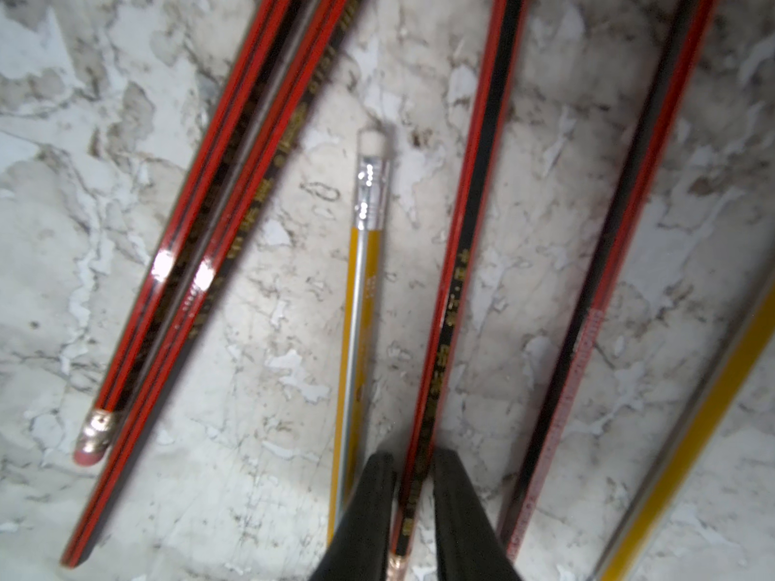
the marble lateral displacement from the fingertips - left by 72 millimeters
the white eraser horizontal offset from tool tip - left by 8 millimeters
forward gap from the gripper tips along the gripper's pointing direction to the marble - 19 millimeters
TCP advance needed to reach the white eraser - 12 millimeters
Vertical TCP aim correction toward the marble (wrist cam) - up
